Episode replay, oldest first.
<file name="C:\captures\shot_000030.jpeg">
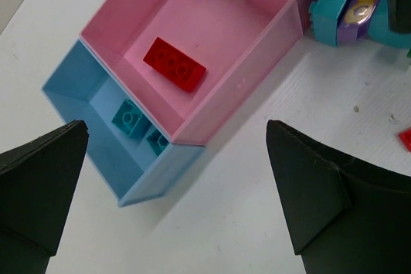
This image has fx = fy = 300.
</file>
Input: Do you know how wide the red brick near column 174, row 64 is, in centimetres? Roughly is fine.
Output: 3 cm
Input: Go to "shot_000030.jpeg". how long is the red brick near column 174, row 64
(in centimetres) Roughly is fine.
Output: 7 cm
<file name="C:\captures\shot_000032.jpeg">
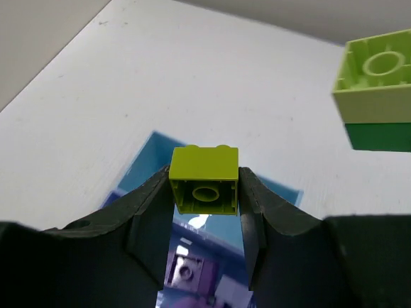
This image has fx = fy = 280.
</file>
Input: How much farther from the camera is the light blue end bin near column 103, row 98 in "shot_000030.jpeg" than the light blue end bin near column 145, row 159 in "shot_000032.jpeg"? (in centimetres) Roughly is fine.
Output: 9 cm
